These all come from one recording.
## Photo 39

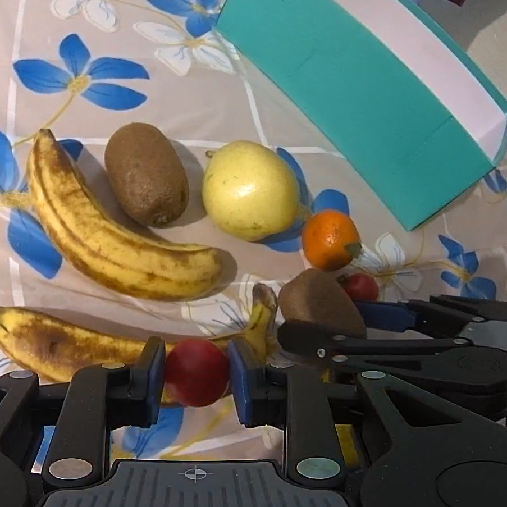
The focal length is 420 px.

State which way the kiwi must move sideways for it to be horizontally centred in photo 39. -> Right
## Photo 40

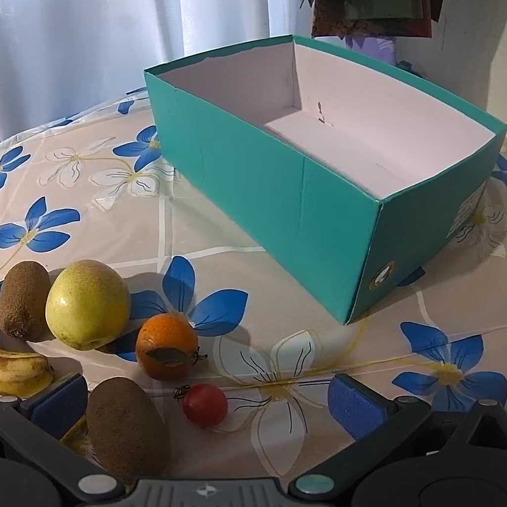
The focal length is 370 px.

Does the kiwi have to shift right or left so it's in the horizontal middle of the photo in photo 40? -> Right
